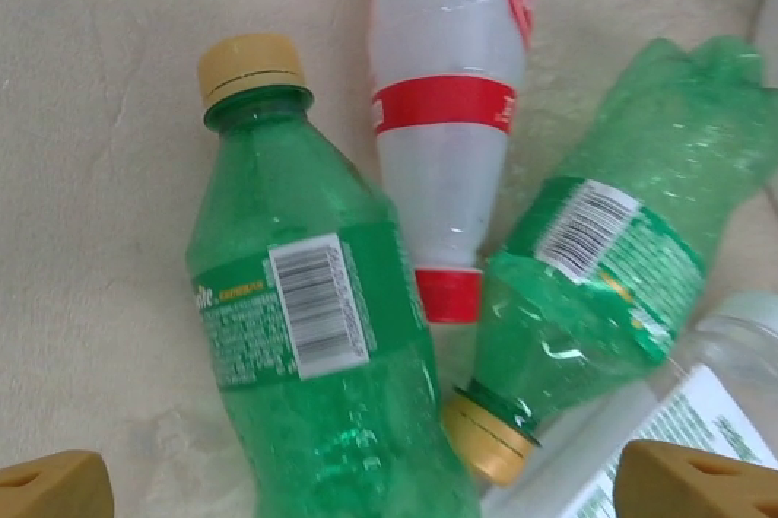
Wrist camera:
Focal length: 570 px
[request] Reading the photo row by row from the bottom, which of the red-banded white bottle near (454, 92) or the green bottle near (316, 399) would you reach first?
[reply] the green bottle
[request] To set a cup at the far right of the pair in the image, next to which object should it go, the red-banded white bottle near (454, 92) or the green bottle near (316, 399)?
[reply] the red-banded white bottle
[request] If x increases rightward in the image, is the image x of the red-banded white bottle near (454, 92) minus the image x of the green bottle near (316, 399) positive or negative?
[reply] positive
